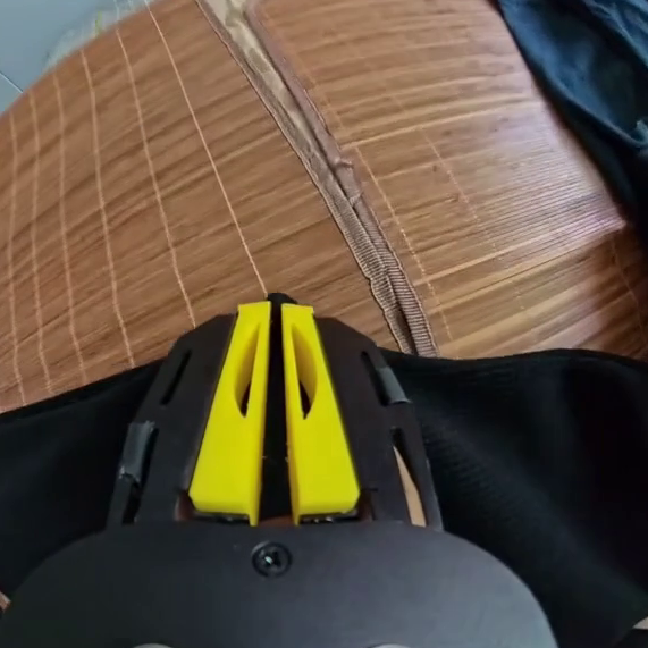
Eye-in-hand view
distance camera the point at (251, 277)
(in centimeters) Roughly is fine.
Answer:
The point at (251, 277) sits about 28 cm away.
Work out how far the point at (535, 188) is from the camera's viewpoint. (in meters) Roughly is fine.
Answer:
That's 0.28 m.
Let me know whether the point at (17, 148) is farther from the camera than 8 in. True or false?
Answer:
true
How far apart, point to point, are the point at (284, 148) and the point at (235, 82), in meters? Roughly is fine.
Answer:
It comes to 0.15 m.
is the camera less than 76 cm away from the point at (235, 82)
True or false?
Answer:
true
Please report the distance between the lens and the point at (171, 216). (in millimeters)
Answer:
Its depth is about 304 mm.
